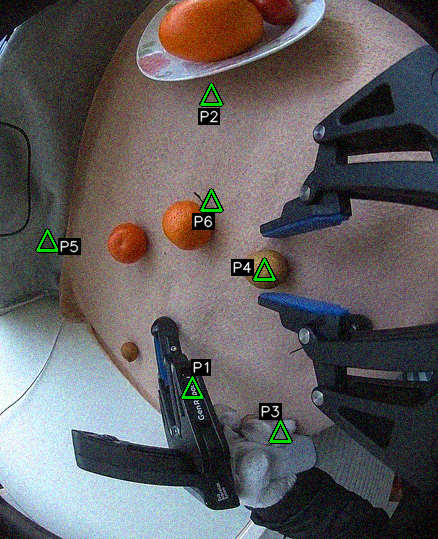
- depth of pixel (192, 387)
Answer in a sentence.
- Pixel (192, 387) is at a depth of 12.0 cm.
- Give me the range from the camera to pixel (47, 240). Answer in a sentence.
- The range from the camera to pixel (47, 240) is 28.2 cm.
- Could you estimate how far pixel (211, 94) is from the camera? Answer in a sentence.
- The distance between the lens and pixel (211, 94) is 12.2 cm.
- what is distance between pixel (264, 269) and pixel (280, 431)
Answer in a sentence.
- Taking depth into account, pixel (264, 269) and pixel (280, 431) are 15.3 cm apart.
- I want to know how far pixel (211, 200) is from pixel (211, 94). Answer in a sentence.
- In the real scene, pixel (211, 200) and pixel (211, 94) are separated by 9.1 cm, point to point.
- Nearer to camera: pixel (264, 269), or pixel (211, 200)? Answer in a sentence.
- Depth-wise, of pixel (264, 269) and pixel (211, 200), the nearer is pixel (264, 269).
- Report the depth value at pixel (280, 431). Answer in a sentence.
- Relative to the camera, pixel (280, 431) sits at a depth of 13.8 cm.
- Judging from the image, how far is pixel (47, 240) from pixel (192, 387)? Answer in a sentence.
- Pixel (47, 240) and pixel (192, 387) sit about 35.0 cm from each other.
